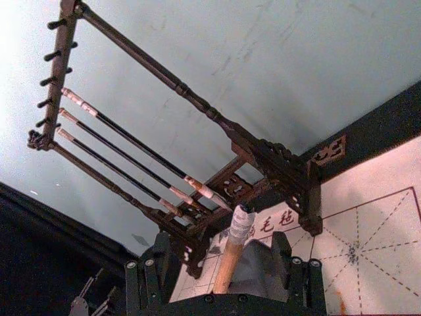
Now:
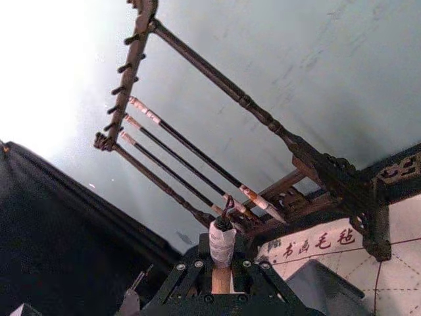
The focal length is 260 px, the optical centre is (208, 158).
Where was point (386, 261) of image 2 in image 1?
[318, 234]
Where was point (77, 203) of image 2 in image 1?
[17, 212]
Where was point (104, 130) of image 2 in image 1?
[37, 126]
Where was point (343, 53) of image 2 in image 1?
[275, 44]
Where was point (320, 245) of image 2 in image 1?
[265, 229]
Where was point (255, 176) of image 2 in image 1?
[204, 169]
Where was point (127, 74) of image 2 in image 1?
[57, 63]
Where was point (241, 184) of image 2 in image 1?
[185, 175]
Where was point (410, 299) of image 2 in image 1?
[336, 265]
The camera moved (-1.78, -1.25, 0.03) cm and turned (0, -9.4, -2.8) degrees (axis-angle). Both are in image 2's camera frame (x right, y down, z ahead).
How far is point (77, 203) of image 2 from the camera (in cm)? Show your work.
Match in image 1: (17, 212)
Lens distortion: small
Without the rotation = (17, 212) rotated by (0, 9.4, 2.8) degrees = (74, 199)
Disparity in y = 199 - 203 = -4 px, too small to triangulate
Depth ~ 102.2 cm
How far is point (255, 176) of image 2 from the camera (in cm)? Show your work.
Match in image 1: (204, 169)
Lens distortion: small
Without the rotation = (204, 169) rotated by (0, 9.4, 2.8) degrees = (246, 170)
Disparity in x = 246 - 255 = -9 px, too small to triangulate
Depth ~ 52.2 cm
